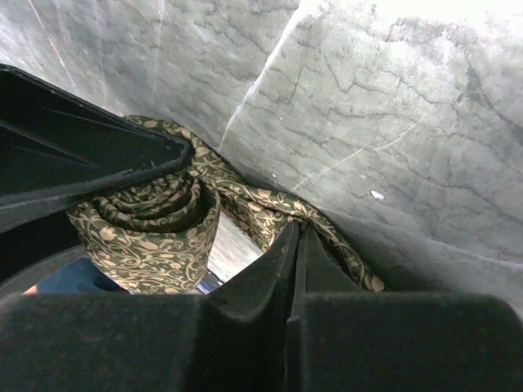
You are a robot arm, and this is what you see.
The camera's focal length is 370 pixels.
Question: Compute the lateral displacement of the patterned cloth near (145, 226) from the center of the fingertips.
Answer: 0.063 m left

